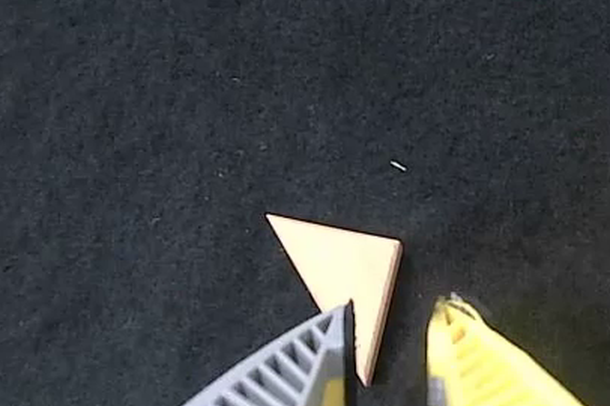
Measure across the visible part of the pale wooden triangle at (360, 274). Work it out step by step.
True span ≈ 2.4 cm
Edges: (315, 301), (402, 250)
Span in the image = √((402 - 315)² + (301 - 250)²) = 101 px
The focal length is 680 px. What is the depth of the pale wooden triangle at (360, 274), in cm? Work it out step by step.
Depth = focal length × true span / span in the image = 680 × 2.4 / 101 = 16.2 cm
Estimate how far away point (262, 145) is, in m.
0.186
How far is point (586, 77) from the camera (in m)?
0.179
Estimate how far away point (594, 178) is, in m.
0.168
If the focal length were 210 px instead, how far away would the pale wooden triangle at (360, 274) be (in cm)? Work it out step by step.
Depth = focal length × true span / span in the image = 210 × 2.4 / 101 = 5.0 cm
